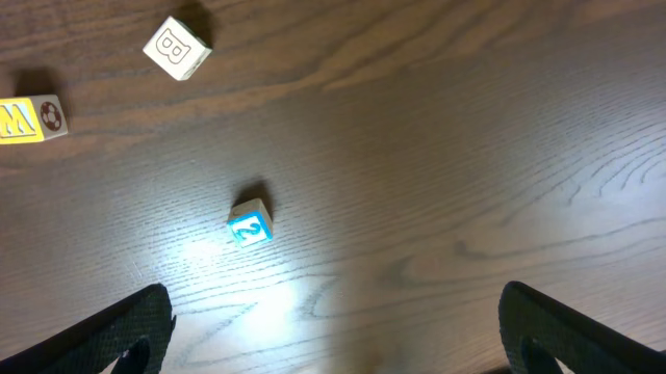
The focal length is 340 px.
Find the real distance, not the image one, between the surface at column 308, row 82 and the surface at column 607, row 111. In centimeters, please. ~29.5 centimeters
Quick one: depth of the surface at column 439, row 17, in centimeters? ~27.7 centimeters
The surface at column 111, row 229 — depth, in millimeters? ~290 millimeters
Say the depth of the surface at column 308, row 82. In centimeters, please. ~27.7 centimeters
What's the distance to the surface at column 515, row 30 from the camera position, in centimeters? ~29.0 centimeters
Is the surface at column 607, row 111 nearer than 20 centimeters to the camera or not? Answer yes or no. No
